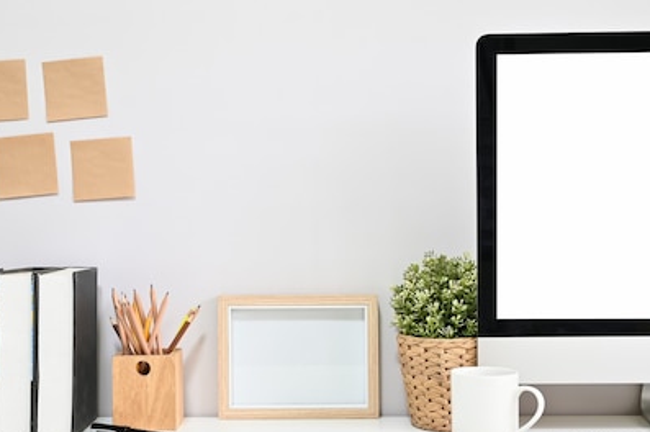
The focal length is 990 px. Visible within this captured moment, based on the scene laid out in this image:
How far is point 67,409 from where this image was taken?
1282 millimetres

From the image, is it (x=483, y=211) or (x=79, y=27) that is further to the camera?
(x=79, y=27)

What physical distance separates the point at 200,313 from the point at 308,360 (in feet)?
0.58

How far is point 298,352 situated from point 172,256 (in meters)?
0.24

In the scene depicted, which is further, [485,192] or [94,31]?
[94,31]

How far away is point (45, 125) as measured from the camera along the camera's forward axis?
148 centimetres

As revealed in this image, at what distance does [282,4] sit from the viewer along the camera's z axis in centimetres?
147

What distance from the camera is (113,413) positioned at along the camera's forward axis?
1334 millimetres

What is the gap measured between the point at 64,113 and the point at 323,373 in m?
0.55

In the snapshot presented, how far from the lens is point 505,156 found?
1262 mm

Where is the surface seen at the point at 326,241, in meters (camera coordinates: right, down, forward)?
(0.00, 0.04, 1.47)

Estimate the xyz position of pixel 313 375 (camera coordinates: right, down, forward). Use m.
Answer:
(-0.02, 0.23, 1.45)

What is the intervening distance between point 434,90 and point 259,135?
0.88 ft

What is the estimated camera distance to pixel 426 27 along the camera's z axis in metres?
1.47

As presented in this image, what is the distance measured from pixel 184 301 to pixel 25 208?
278mm

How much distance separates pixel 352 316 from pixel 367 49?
0.40m

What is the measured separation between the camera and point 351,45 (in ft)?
4.81

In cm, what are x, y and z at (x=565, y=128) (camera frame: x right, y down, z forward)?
(31, -11, 127)

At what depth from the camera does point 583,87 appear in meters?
1.26

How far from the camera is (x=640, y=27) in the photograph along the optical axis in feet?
4.81
